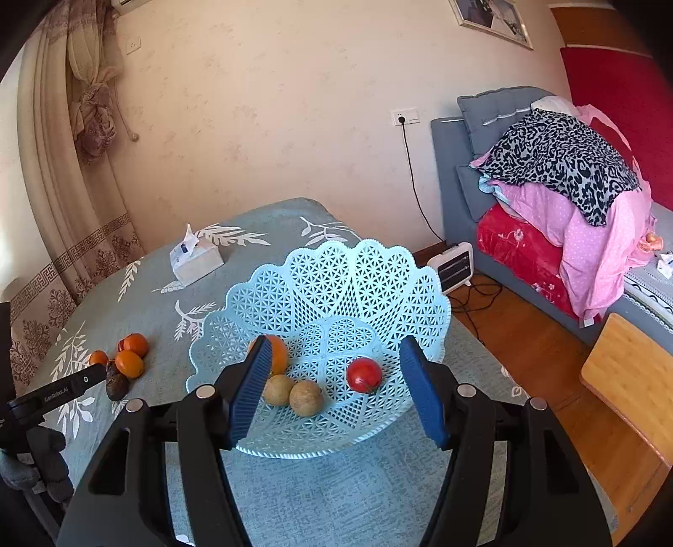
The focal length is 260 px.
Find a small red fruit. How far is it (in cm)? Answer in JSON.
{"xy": [363, 373], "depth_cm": 17.4}
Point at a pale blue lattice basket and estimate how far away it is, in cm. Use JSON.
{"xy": [337, 302], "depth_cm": 26.7}
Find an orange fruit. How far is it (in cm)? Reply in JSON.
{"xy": [127, 361], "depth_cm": 23.5}
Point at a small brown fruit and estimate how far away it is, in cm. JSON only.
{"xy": [307, 401], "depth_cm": 16.8}
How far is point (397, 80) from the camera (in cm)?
108.7
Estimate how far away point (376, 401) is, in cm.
16.4
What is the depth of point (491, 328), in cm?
102.3
